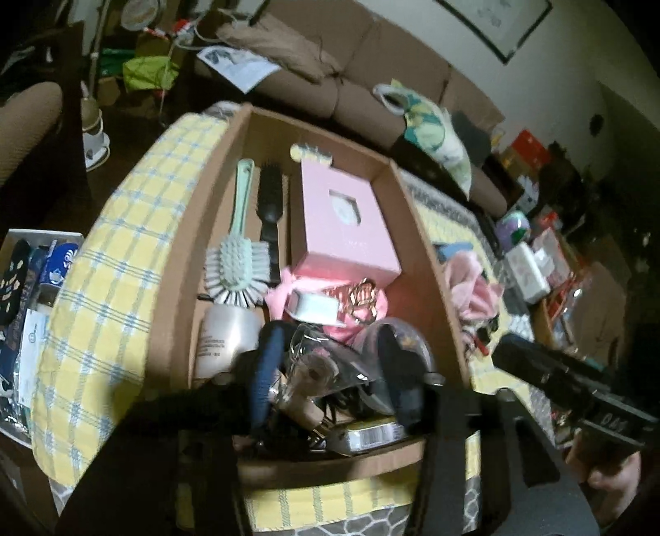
more remote of the spot at (484, 111) and the mint brush at (237, 256) = spot at (484, 111)
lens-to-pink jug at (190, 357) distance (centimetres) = Can't see any pink jug
